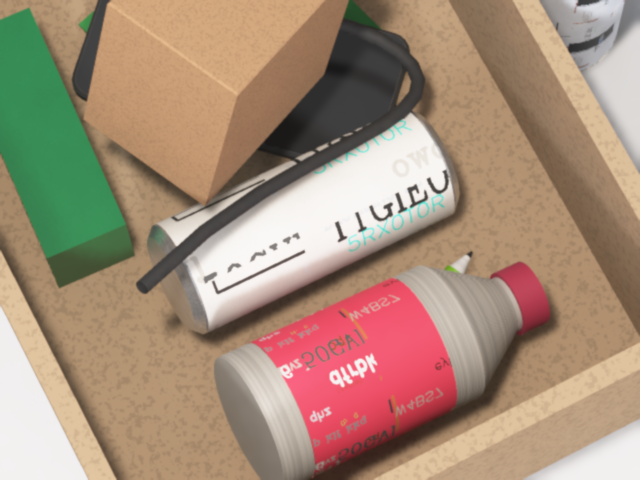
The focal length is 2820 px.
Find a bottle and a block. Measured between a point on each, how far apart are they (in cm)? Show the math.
Bottle: pixel (372, 366), depth ≈ 119.4 cm
Block: pixel (54, 160), depth ≈ 124.7 cm
Gap in the image plane ≈ 16.6 cm
Depth gap = 124.7 − 119.4 = 5.3 cm
Straight-line distance = √(gap in the image plane² + depth gap²) = √(16.6² + 5.3²) = 17.4 cm
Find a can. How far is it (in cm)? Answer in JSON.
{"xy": [307, 224], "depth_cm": 122.7}
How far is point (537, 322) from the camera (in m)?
1.241
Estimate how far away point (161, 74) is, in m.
1.151
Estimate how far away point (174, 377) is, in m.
1.271
